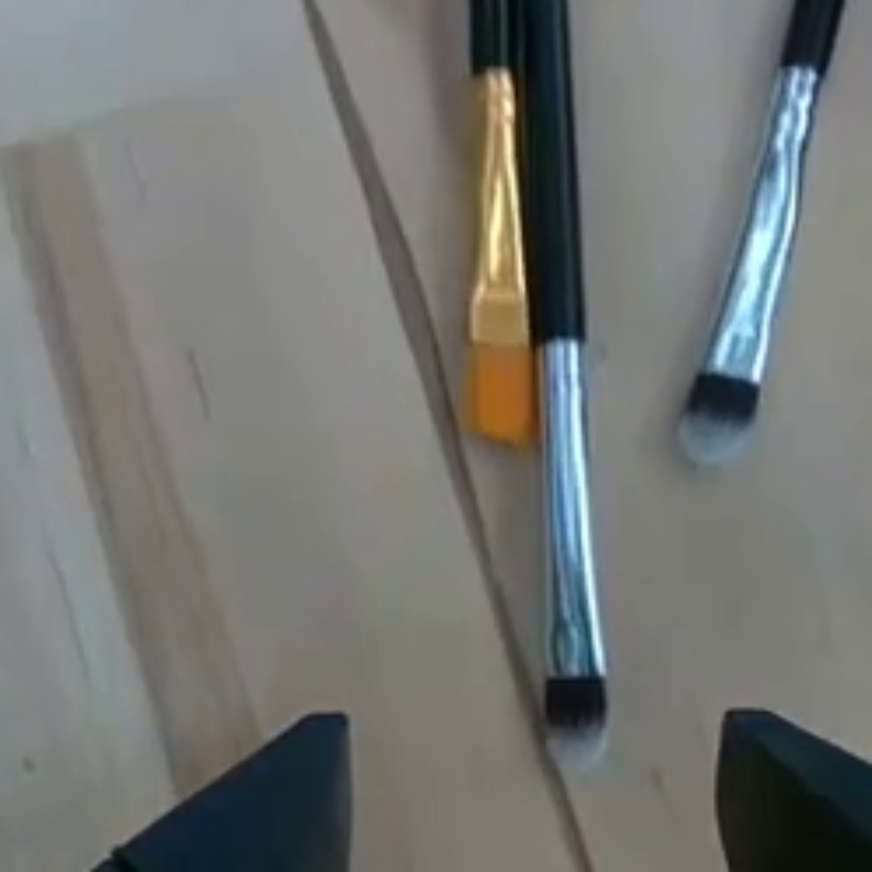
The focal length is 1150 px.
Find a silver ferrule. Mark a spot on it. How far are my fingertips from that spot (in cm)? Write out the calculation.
Where the fingertips would meet: at (565, 770), depth: about 10.9 cm
Silver ferrule: at (775, 215), depth: about 14.6 cm
Ahead = object depth - fingertip depth = 14.6 - 10.9 = 3.7 cm
Right of the fingertips: about 3.0 cm
Down from the fingertips: about -6.4 cm
Distance = sqrt(ahead^2 + right^2 + down^2) = sqrt(3.7^2 + 3.0^2 + (-6.4)^2) = 8.0 cm
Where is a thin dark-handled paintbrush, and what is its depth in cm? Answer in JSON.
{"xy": [726, 390], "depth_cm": 14.3}
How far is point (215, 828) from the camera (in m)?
0.08
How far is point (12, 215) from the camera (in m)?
0.14
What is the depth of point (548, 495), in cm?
14.1
